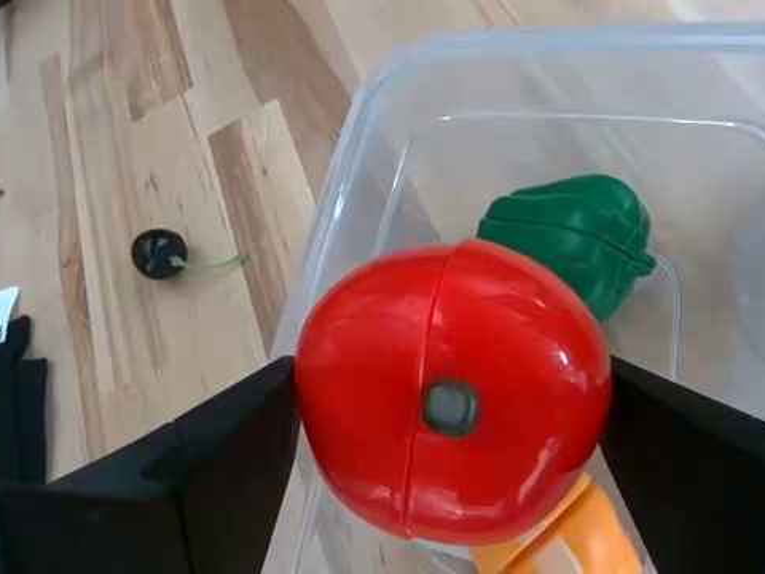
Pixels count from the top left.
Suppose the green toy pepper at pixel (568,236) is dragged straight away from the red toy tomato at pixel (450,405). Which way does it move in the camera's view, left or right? Right.
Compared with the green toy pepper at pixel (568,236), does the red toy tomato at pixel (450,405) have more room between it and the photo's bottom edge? No.
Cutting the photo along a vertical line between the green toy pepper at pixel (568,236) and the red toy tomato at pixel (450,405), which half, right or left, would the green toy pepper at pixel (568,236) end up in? Right.
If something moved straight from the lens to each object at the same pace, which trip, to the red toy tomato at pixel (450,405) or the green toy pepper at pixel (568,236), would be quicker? The red toy tomato.
